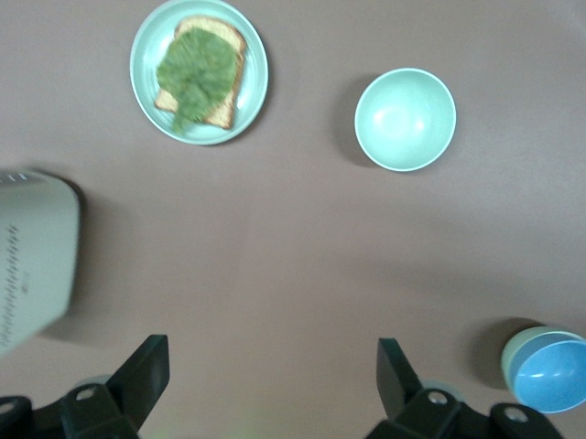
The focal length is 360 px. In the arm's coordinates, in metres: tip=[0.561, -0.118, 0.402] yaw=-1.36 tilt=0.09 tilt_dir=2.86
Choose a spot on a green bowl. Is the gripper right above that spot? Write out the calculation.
Green bowl: at (406, 110)
Spot straight below the gripper: (300, 220)
Offset right in the picture ~ 0.158 m
Offset up in the picture ~ 0.163 m
Picture right, in the arm's axes = (cos(yaw), sin(yaw)) = (cos(-1.36), sin(-1.36)) = (0.209, -0.978)
Picture up, in the arm's axes = (-sin(yaw), cos(yaw)) = (0.978, 0.209)
Move = offset right * picture right + offset up * picture up = 0.158 * (0.209, -0.978) + 0.163 * (0.978, 0.209) = (0.192, -0.120) m
New position = tip + move = (0.561, -0.118) + (0.192, -0.120) = (0.753, -0.238) m
Distance to move = sqrt(0.192**2 + (-0.120)**2) = 0.226 m
Lined up (within 0.02 m)? 0.226 >= 0.02, so no
